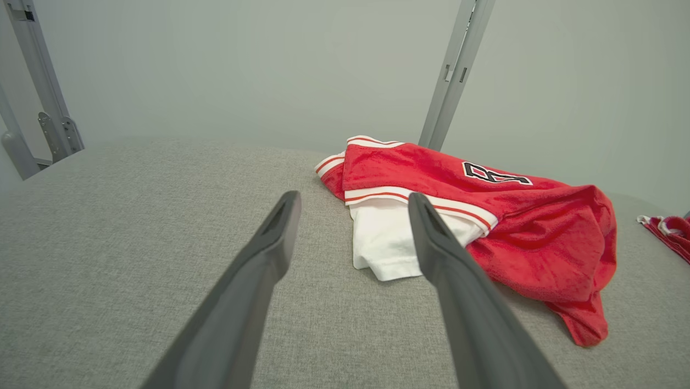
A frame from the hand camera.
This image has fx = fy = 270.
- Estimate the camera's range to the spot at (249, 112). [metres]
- Roughly 0.697 m
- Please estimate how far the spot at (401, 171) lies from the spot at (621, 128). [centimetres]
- Roughly 84.1 cm
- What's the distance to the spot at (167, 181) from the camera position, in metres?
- Roughly 0.312 m
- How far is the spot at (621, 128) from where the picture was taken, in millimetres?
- Roughly 726 mm
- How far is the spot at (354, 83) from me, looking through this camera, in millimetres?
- Roughly 659 mm
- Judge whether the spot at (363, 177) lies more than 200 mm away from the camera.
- Yep
